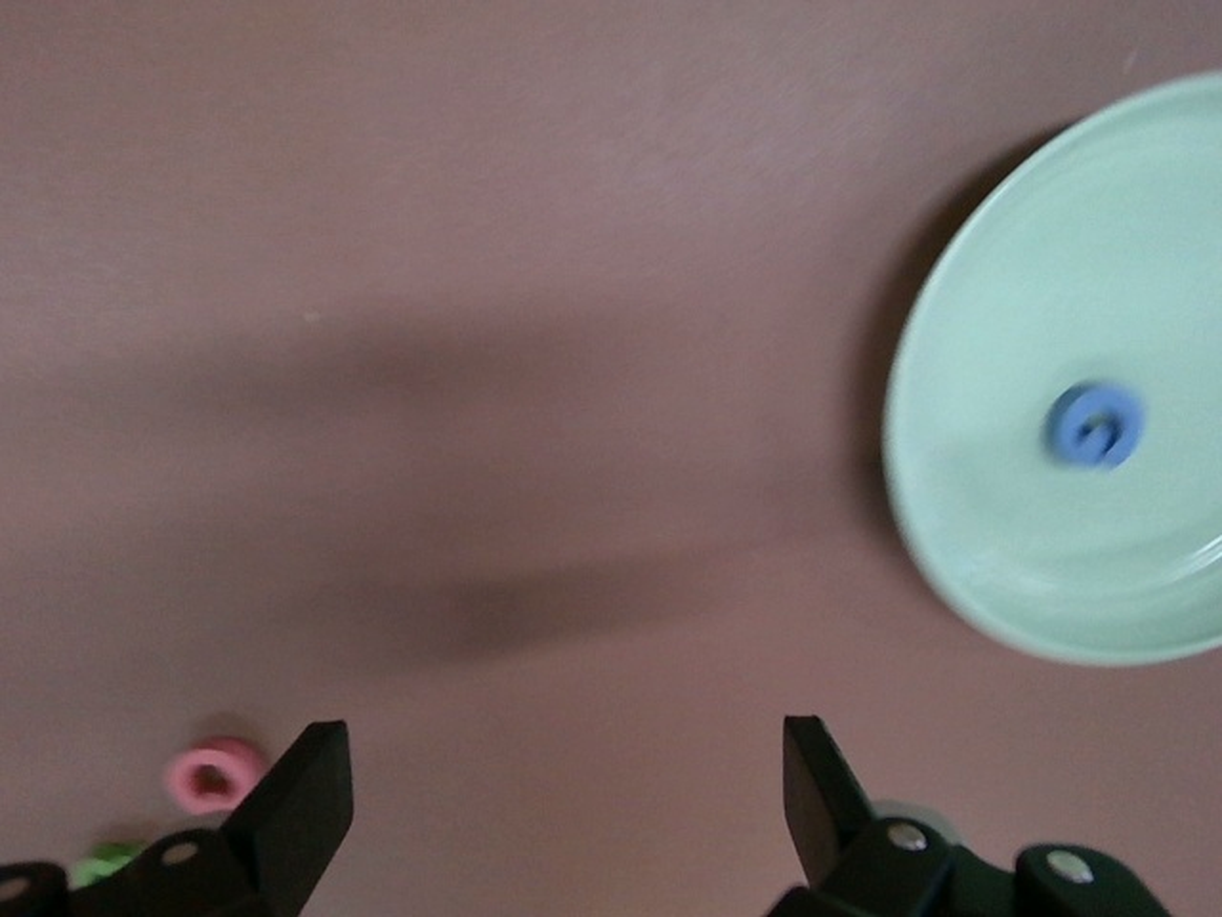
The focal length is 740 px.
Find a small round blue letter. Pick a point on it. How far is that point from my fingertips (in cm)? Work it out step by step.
Where the fingertips would meet: pixel (566, 730), depth ≈ 16.4 cm
Small round blue letter: pixel (1093, 426), depth ≈ 26.2 cm
Forward = object depth − fingertip depth = 26.2 − 16.4 = 9.8 cm
Right of the fingertips ≈ 18.1 cm
Down from the fingertips ≈ -7.2 cm
Total distance = √(forward² + right² + down²) = √(9.8² + 18.1² + (-7.2)²) = 21.8 cm
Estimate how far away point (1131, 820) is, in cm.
32.3
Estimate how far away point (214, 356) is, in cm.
25.1
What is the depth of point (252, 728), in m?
0.29
